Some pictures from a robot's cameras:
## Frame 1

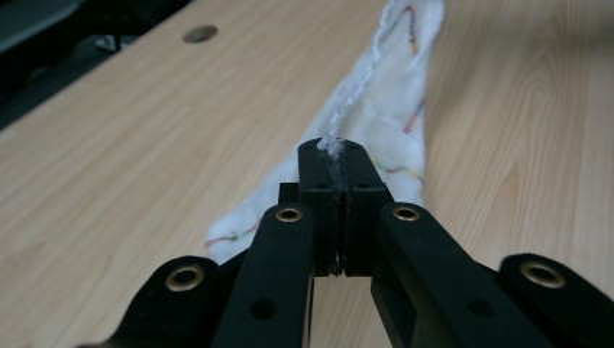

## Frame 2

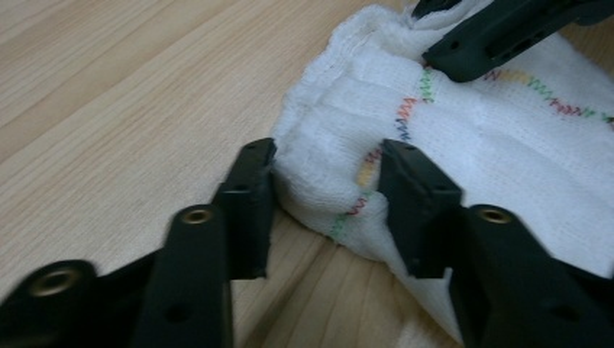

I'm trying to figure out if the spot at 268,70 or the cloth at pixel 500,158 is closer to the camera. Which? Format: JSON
{"value": "cloth at pixel 500,158"}
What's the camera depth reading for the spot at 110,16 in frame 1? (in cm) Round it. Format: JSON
{"value_cm": 108}
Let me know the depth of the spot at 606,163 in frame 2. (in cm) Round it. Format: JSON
{"value_cm": 10}
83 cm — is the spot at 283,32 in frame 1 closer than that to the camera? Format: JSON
{"value": true}
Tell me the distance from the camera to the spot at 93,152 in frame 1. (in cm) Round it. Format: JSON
{"value_cm": 30}
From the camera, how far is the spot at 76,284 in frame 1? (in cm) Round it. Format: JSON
{"value_cm": 22}
